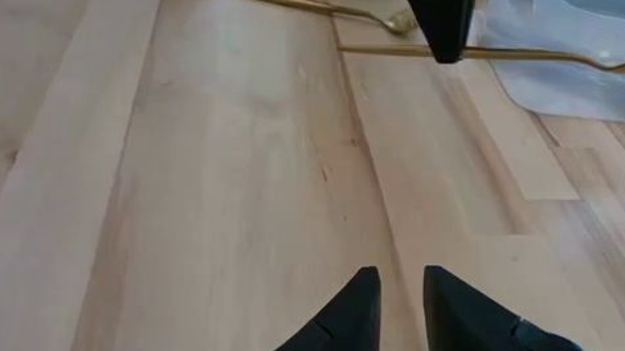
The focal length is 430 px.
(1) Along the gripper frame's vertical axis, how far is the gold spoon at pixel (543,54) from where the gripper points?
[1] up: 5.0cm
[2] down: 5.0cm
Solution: [1]
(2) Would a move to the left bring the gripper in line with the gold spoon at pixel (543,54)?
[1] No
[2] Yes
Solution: [1]
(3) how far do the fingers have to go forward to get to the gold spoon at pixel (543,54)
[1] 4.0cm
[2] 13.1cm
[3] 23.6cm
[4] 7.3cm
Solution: [3]
